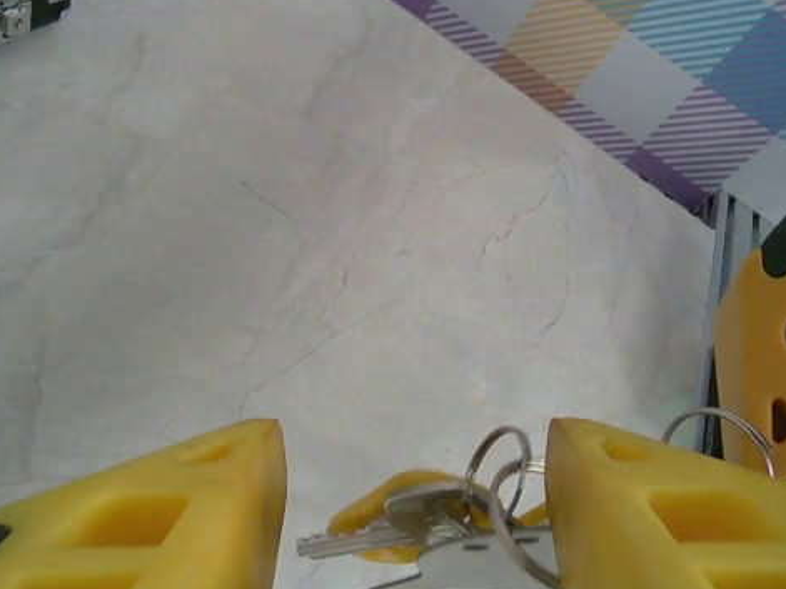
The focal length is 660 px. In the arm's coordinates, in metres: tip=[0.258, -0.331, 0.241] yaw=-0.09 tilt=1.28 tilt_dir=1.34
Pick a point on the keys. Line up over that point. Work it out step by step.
Keys: at (386, 528)
Going straight down, the gripper lands: below the picture
Gap right in the picture ≈ 0.011 m
Gap up in the picture ≈ 0.003 m
Picture right, in the arm's axes = (cos(yaw), sin(yaw)) = (cos(-0.09), sin(-0.09)) = (0.996, -0.090)
Picture up, in the arm's axes = (-sin(yaw), cos(yaw)) = (0.090, 0.996)
Move = gap right × picture right + gap up × picture up = 0.011 × (0.996, -0.090) + 0.003 × (0.090, 0.996) = (0.011, 0.002) m
New position = tip + move = (0.258, -0.331) + (0.011, 0.002) = (0.269, -0.329) m
Distance to move = √(0.011² + 0.002²) = 0.011 m
Lined up already (within 0.02 m)? 0.011 < 0.02, so yes
